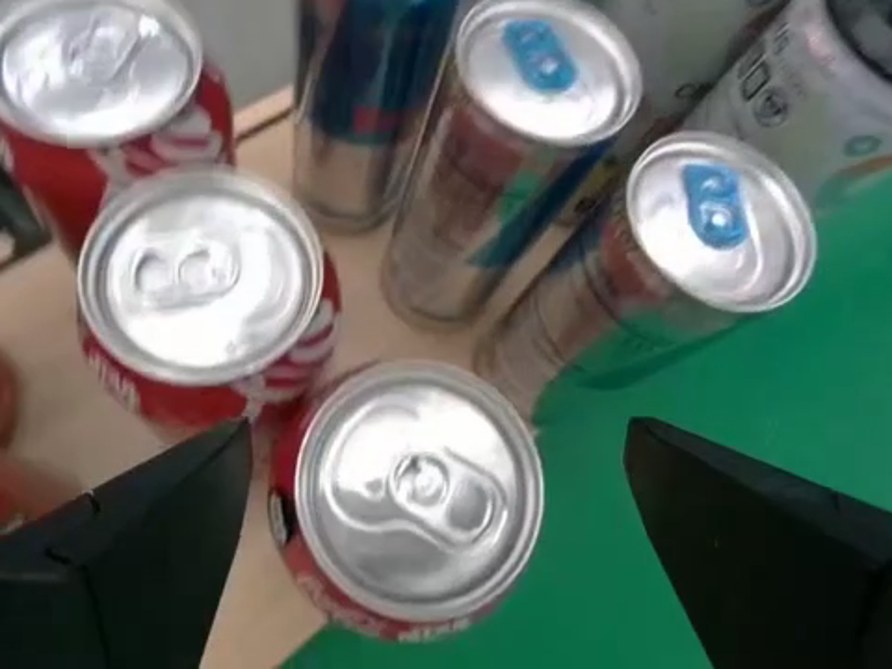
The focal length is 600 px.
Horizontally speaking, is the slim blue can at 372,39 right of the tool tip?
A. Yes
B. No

B

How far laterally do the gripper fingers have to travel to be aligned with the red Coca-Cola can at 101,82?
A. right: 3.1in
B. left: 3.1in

B

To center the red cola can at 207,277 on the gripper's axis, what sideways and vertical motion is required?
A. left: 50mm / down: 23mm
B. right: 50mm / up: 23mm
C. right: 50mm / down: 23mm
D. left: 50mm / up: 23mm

D

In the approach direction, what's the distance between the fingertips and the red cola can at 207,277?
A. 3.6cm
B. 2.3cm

A

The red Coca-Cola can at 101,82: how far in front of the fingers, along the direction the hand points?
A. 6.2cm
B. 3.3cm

A

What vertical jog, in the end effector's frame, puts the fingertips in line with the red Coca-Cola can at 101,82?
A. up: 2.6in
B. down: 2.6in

A

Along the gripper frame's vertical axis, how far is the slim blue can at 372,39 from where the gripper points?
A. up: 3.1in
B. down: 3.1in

A

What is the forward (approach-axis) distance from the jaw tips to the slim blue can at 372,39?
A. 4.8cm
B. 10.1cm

B

